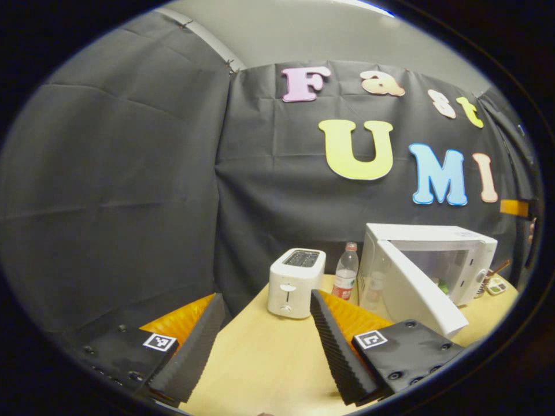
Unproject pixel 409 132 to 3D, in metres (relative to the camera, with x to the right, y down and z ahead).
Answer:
(0.654, -0.422, 0.667)

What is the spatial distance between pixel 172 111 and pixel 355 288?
41.71 inches

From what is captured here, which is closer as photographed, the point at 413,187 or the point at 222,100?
the point at 413,187

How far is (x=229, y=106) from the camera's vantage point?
87.7cm

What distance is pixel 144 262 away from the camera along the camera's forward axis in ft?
1.539

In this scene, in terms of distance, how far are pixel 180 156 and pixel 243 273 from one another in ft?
2.291

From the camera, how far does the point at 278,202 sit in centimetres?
80.7

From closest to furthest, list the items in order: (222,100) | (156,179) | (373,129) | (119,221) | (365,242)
(119,221)
(156,179)
(365,242)
(373,129)
(222,100)

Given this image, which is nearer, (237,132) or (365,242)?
(365,242)

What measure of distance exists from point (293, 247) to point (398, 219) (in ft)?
1.637

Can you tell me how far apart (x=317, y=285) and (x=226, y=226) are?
1.821 ft

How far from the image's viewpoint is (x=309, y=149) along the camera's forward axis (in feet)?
2.575

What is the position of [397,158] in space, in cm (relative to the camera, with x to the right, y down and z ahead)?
(54.5, -25.7, 68.2)

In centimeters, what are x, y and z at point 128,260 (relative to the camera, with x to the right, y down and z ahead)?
(-46.0, 18.5, 41.1)

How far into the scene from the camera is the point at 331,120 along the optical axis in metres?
0.774

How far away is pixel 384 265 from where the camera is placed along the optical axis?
33.1 centimetres

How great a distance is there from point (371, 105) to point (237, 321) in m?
1.180

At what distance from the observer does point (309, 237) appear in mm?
784

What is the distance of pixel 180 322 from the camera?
0.274 feet

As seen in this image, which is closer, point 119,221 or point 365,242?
point 119,221

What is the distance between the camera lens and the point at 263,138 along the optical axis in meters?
0.834

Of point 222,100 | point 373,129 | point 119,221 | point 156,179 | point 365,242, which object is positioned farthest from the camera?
point 222,100

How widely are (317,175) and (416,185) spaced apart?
0.473 metres
